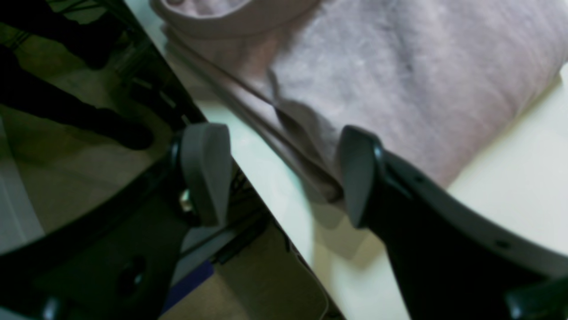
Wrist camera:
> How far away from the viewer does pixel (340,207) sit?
approx. 6.5 in
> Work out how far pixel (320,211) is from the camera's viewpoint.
approx. 6.7 in
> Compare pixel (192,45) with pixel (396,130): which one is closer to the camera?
pixel (396,130)
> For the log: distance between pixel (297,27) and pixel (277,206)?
approx. 5.1 in
